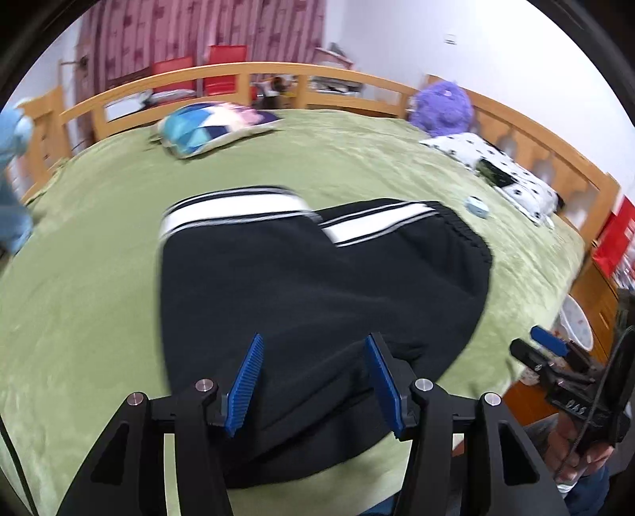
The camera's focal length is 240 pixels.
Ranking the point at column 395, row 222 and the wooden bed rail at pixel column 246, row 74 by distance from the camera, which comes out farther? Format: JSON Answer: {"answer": "wooden bed rail at pixel column 246, row 74"}
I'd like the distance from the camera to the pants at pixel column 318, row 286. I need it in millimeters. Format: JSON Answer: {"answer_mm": 224}
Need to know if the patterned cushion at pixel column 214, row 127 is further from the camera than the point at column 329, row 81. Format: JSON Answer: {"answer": false}
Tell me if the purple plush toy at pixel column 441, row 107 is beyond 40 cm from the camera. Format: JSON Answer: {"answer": true}
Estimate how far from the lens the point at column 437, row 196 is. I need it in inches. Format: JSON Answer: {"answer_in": 20.2}
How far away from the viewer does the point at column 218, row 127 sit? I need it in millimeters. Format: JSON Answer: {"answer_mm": 517}
